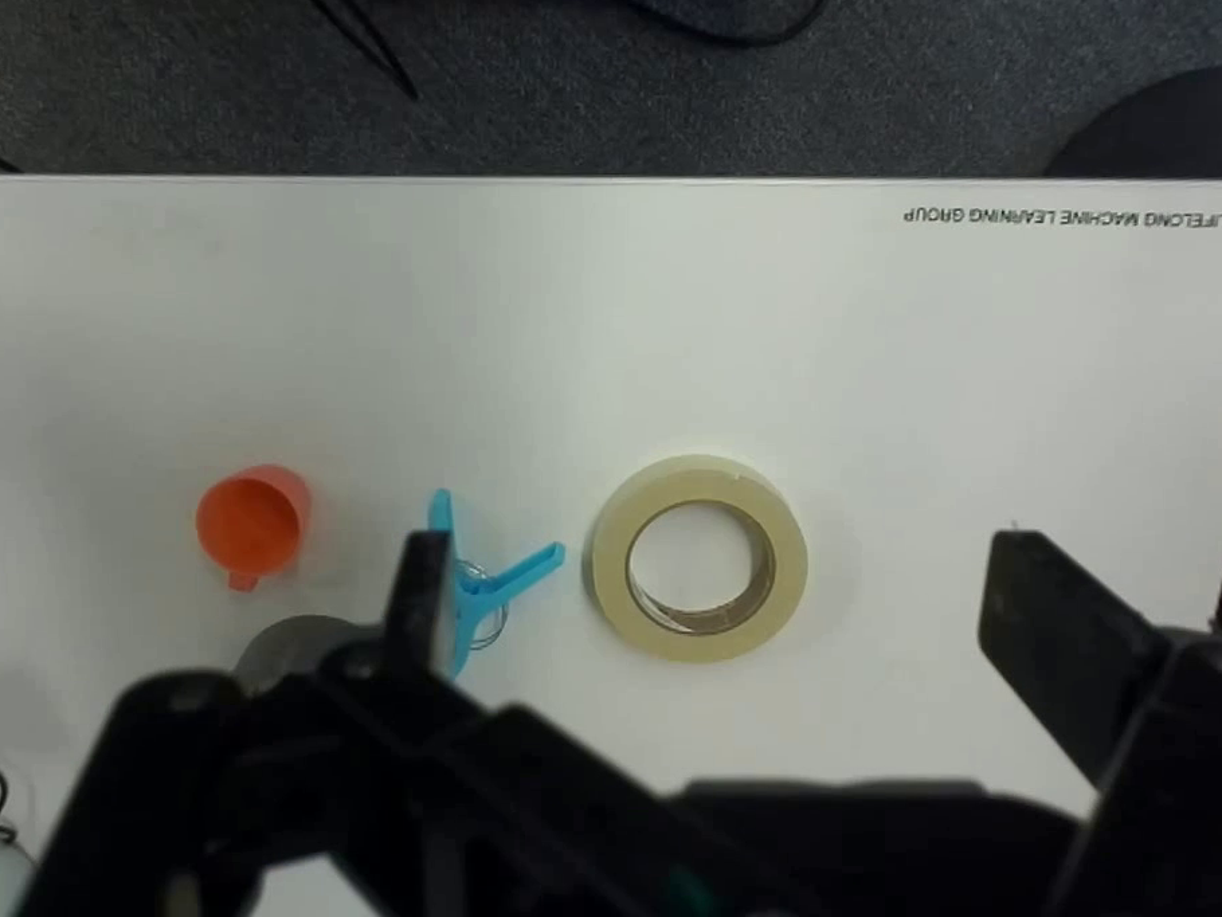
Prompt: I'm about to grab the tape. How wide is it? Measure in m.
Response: roughly 0.117 m

